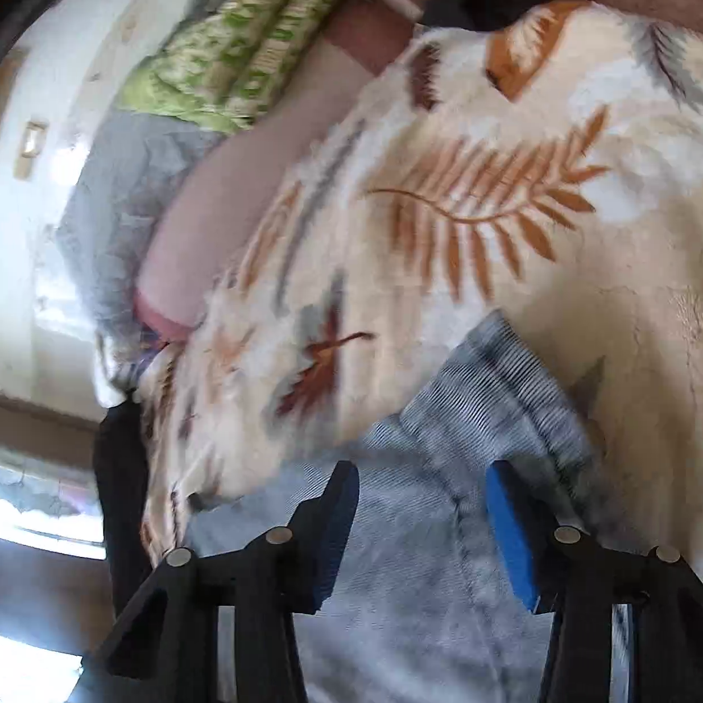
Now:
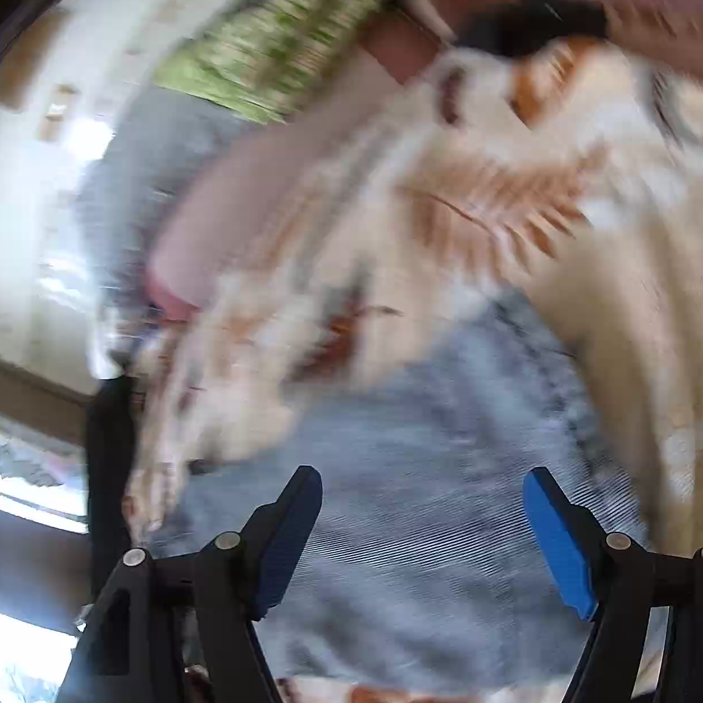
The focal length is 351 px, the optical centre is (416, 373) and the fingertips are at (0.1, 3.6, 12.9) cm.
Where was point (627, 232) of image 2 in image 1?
[644, 221]
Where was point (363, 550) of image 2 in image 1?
[358, 608]
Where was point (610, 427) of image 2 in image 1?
[632, 490]
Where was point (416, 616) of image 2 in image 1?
[413, 677]
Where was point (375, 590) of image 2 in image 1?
[373, 647]
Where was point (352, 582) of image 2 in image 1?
[352, 638]
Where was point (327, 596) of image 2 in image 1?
[330, 652]
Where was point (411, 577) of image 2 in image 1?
[406, 639]
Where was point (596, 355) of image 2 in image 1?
[612, 397]
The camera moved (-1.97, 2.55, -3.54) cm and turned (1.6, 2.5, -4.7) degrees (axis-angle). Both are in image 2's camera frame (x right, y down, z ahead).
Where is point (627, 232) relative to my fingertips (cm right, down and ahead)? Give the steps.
Match in image 1: (644, 221)
Lens distortion: too large to triangulate
Depth by eye ≈ 15.5 cm
Right of the camera ≈ 11.5 cm
Down from the camera ≈ -7.7 cm
From the fingertips = (right, down, depth) - fingertips = (11.5, -7.7, 15.5) - (0.1, 3.6, 12.9) = (11.4, -11.3, 2.6) cm
Would closing now pinch that exact spot? no
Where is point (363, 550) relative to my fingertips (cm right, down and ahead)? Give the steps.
Match in image 1: (358, 608)
Lens distortion: too large to triangulate
Depth by eye ≈ 18.9 cm
Right of the camera ≈ -3.2 cm
Down from the camera ≈ 10.6 cm
From the fingertips = (right, down, depth) - fingertips = (-3.2, 10.6, 18.9) - (0.1, 3.6, 12.9) = (-3.3, 7.0, 6.0) cm
Would closing now pinch that exact spot? no
